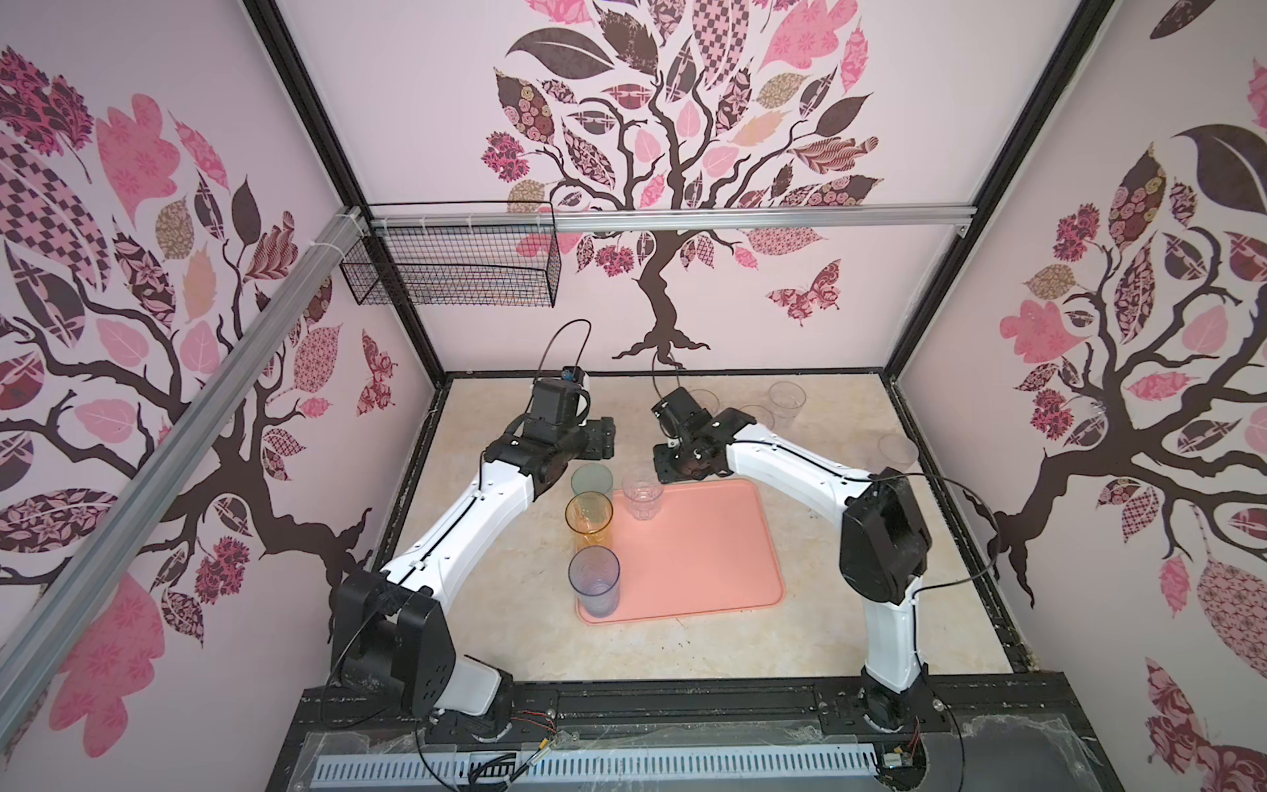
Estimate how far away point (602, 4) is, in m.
0.699
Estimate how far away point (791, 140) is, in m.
0.853
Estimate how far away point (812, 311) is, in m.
1.164
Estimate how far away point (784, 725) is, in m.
0.746
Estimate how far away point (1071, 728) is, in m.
0.744
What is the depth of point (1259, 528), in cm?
53.5
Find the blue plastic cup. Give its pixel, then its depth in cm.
(594, 570), 80.3 cm
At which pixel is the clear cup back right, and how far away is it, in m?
(783, 401), 1.127 m
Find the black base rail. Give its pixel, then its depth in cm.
(992, 718), 75.2 cm
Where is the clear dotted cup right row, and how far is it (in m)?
(899, 450), 1.007 m
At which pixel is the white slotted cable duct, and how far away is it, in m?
(451, 764), 0.717 m
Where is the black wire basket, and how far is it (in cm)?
(407, 255), 96.1 cm
